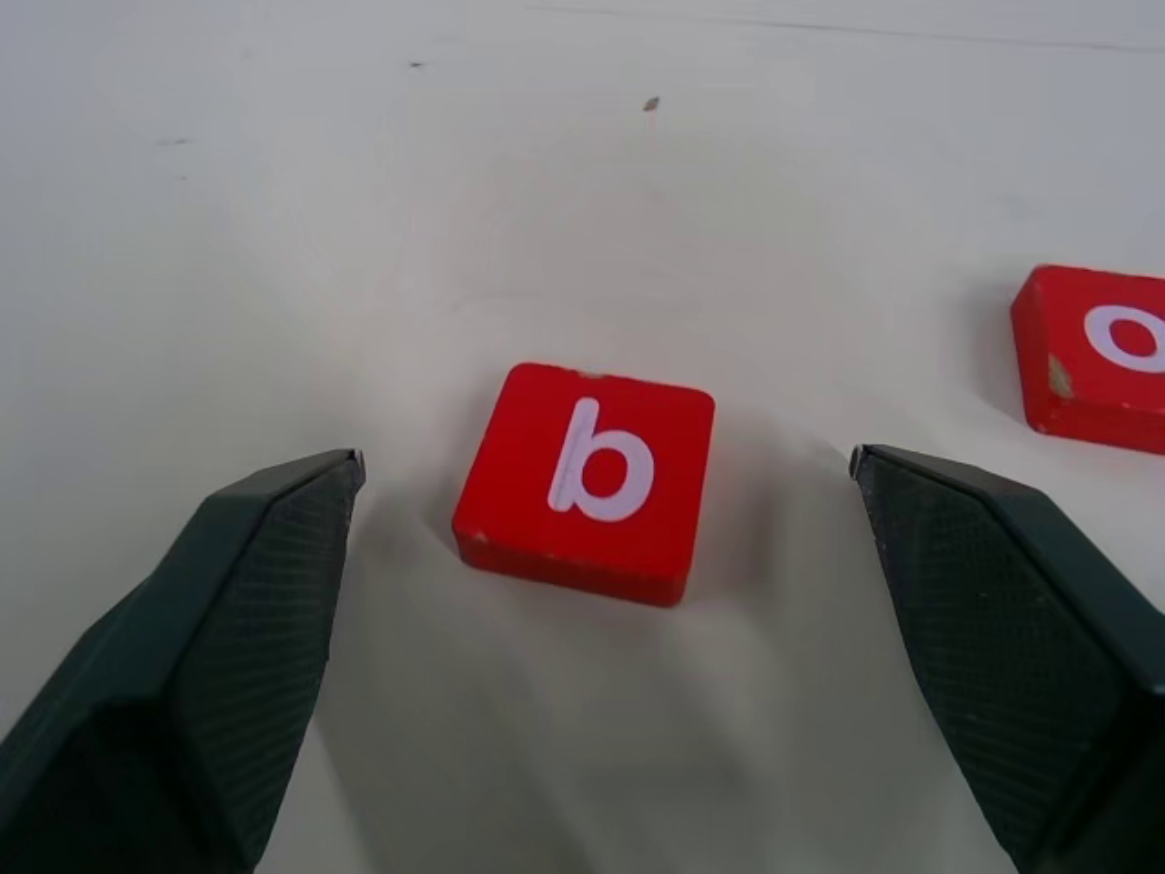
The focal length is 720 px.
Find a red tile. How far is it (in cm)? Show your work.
Position in the image: (579, 499)
Endpoints: (477, 457), (700, 502)
Apparent size = √((700 - 477)² + (502 - 457)²) = 227 px
True size ≈ 3.1 cm
Distance = focal length × true size / apparent size = 720 × 3.1 / 227 = 9.8 cm
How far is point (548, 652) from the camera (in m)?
0.10
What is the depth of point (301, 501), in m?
0.08
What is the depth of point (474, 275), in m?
0.13
